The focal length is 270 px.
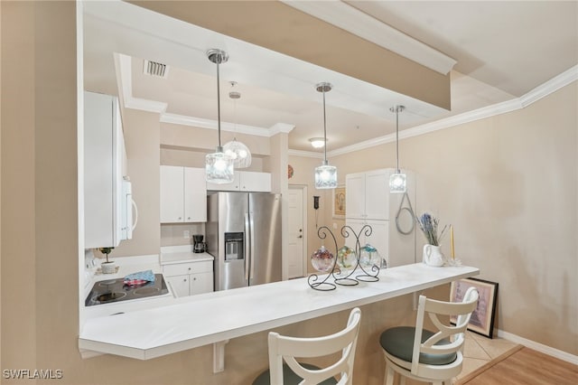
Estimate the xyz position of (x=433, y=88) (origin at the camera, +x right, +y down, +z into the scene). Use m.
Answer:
(1.11, -0.80, 2.12)

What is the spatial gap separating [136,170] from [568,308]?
4.82m

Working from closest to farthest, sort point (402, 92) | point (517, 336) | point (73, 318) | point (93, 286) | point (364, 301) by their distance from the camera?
point (73, 318) < point (364, 301) < point (402, 92) < point (93, 286) < point (517, 336)

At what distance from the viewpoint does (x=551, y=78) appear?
2582 millimetres

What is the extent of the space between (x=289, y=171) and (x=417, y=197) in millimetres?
2640

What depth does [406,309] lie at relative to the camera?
2076mm

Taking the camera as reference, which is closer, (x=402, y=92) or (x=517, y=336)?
(x=402, y=92)

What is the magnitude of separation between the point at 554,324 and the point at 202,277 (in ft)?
12.9

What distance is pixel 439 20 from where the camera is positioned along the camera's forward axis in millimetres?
1677

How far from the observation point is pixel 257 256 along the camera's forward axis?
3.93 meters

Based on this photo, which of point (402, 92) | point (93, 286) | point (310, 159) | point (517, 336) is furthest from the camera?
point (310, 159)

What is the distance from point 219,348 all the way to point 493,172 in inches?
143

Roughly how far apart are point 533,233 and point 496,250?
449mm

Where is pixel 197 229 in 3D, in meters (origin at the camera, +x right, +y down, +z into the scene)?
(-1.44, 0.57, 4.30)

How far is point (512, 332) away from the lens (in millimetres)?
3131

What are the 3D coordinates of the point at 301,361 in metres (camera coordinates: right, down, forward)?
(0.07, 0.96, 1.56)

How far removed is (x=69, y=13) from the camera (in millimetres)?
1007

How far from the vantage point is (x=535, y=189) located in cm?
296

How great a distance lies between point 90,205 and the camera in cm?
144

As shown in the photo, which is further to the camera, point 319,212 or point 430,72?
point 319,212

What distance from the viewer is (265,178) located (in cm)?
447

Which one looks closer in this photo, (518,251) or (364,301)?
(364,301)

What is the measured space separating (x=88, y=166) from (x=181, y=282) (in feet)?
8.01
